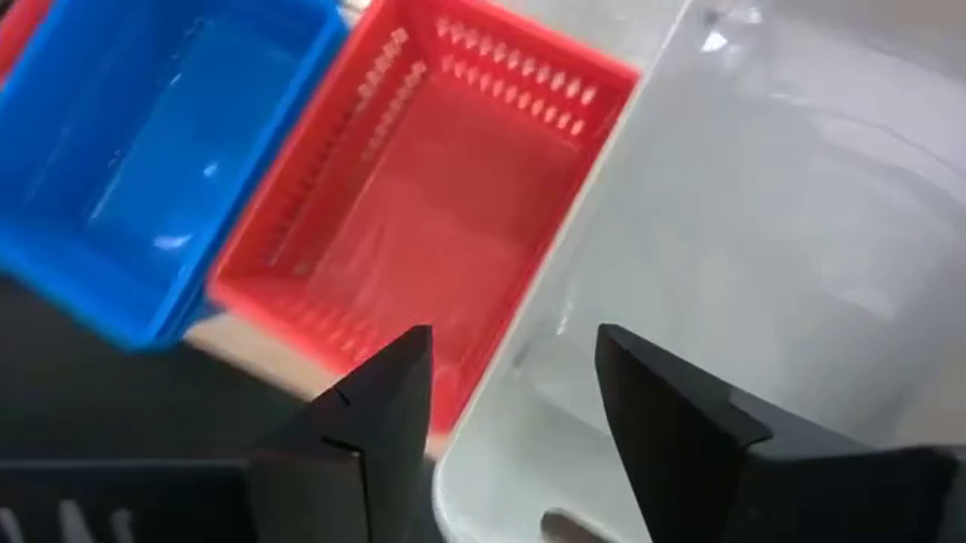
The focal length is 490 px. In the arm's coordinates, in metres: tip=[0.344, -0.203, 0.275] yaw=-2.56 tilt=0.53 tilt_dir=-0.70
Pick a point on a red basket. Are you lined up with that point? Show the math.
Red basket: pixel (400, 223)
Where the gripper would land: (549, 346)
Error right in the picture: about -0.086 m
Error up in the picture: about 0.072 m
Picture right, in the arm's axes = (cos(yaw), sin(yaw)) = (cos(-2.56), sin(-2.56)) = (-0.836, -0.549)
Picture up, in the arm's axes = (-sin(yaw), cos(yaw)) = (0.549, -0.836)
Move = error right * picture right + error up * picture up = -0.086 * (-0.836, -0.549) + 0.072 * (0.549, -0.836) = (0.111, -0.013) m
Target = tip + move = (0.344, -0.203) + (0.111, -0.013) = (0.455, -0.216) m
Length of the move = sqrt(0.111^2 + (-0.013)^2) = 0.112 m
Lined up (within 0.02 m)? 0.112 >= 0.02, so no
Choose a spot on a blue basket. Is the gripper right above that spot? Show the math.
Blue basket: pixel (156, 92)
Where the gripper would land: (549, 346)
Error right in the picture: about -0.254 m
Error up in the picture: about 0.166 m
Picture right, in the arm's axes = (cos(yaw), sin(yaw)) = (cos(-2.56), sin(-2.56)) = (-0.836, -0.549)
Picture up, in the arm's axes = (-sin(yaw), cos(yaw)) = (0.549, -0.836)
Move = error right * picture right + error up * picture up = -0.254 * (-0.836, -0.549) + 0.166 * (0.549, -0.836) = (0.303, 0.001) m
Target = tip + move = (0.344, -0.203) + (0.303, 0.001) = (0.647, -0.202) m
Length of the move = sqrt(0.303^2 + 0.001^2) = 0.303 m
Lined up (within 0.02 m)? 0.303 >= 0.02, so no
